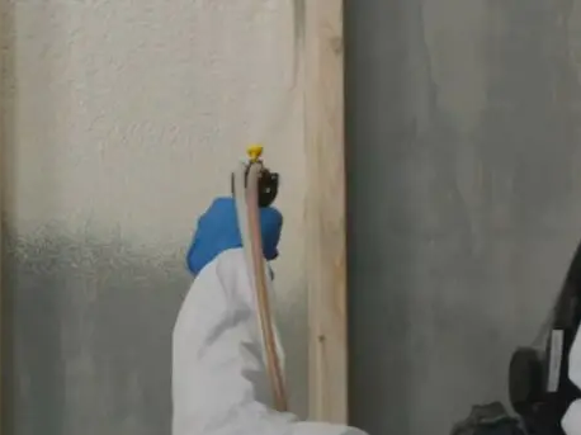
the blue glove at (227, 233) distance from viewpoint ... 163.0 cm
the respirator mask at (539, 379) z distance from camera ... 168.7 cm
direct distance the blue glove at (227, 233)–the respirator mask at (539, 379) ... 32.6 cm
